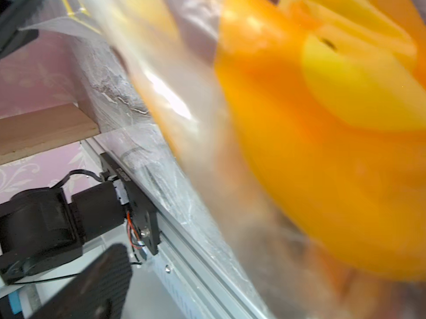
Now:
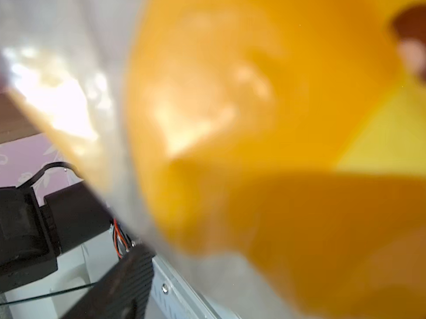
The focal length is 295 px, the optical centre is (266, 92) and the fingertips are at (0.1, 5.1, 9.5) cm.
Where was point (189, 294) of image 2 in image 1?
[186, 270]
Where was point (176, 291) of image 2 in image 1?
[176, 269]
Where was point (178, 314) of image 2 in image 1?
[178, 289]
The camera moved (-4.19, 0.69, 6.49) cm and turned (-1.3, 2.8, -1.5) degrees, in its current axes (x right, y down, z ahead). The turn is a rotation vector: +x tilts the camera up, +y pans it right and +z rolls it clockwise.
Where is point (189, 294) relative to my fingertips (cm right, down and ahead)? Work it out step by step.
Match in image 1: (186, 270)
Lens distortion: small
Without the rotation = (186, 270) rotated by (1.3, -2.8, 1.5) degrees = (167, 261)
Disparity in y = 261 - 294 = -33 px
Pixels from centre = 261 - 92 = 169 px
Depth = (focal length * move down - pixels from centre * move ahead) / disparity = (295 * 0.69 - 169 * 6.49) / (-33) = (203.55 - 1096.81) / (-33) = -893.26 / (-33) = 27.1 cm
Right of the camera ≈ -7.1 cm
Down from the camera ≈ 17.3 cm
From the fingertips = (right, down, depth) - fingertips = (-7.1, 17.3, 27.1) - (0.1, 5.1, 9.5) = (-7.2, 12.2, 17.6) cm
If I closed now, would that point be between the fingertips? no
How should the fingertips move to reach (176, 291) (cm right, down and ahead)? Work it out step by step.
Match in image 1: (176, 269)
Lens distortion: small
Without the rotation = (176, 269) rotated by (1.3, -2.8, 1.5) degrees = (157, 260)
Disparity in y = 260 - 291 = -31 px
Pixels from centre = 260 - 92 = 168 px
Depth = (focal length * move down - pixels from centre * move ahead) / disparity = (295 * 0.69 - 168 * 6.49) / (-31) = (203.55 - 1090.32) / (-31) = -886.77 / (-31) = 28.6 cm
Right of the camera ≈ -8.8 cm
Down from the camera ≈ 18.0 cm
From the fingertips = (right, down, depth) - fingertips = (-8.8, 18.0, 28.6) - (0.1, 5.1, 9.5) = (-8.9, 12.9, 19.1) cm
If I closed now, would that point be between the fingertips? no
